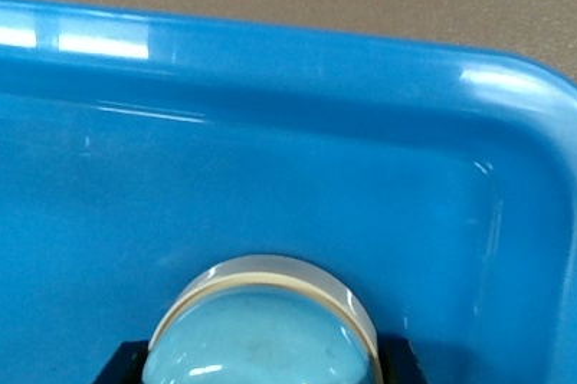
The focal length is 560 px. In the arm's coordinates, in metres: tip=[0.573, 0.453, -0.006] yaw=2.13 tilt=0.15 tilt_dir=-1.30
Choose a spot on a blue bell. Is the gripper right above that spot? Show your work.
Blue bell: pixel (264, 344)
Spot straight below the gripper: (264, 361)
Gap right in the picture ≈ 0.009 m
Gap up in the picture ≈ 0.022 m
Picture right, in the arm's axes = (cos(yaw), sin(yaw)) = (cos(2.13), sin(2.13)) = (-0.531, 0.848)
Picture up, in the arm's axes = (-sin(yaw), cos(yaw)) = (-0.848, -0.531)
Move = gap right × picture right + gap up × picture up = 0.009 × (-0.531, 0.848) + 0.022 × (-0.848, -0.531) = (-0.023, -0.004) m
New position = tip + move = (0.573, 0.453) + (-0.023, -0.004) = (0.550, 0.449) m
Length of the move = √((-0.023)² + (-0.004)²) = 0.023 m
Lined up (within 0.02 m)? 0.023 ≥ 0.02, so no
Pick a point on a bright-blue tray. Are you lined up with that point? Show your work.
Bright-blue tray: pixel (269, 144)
Spot straight below the gripper: (264, 361)
Gap right in the picture ≈ 0.004 m
Gap up in the picture ≈ 0.063 m
Picture right, in the arm's axes = (cos(yaw), sin(yaw)) = (cos(2.13), sin(2.13)) = (-0.531, 0.848)
Picture up, in the arm's axes = (-sin(yaw), cos(yaw)) = (-0.848, -0.531)
Move = gap right × picture right + gap up × picture up = 0.004 × (-0.531, 0.848) + 0.063 × (-0.848, -0.531) = (-0.056, -0.030) m
New position = tip + move = (0.573, 0.453) + (-0.056, -0.030) = (0.517, 0.423) m
Length of the move = √((-0.056)² + (-0.030)²) = 0.064 m
Lined up (within 0.02 m)? 0.064 ≥ 0.02, so no
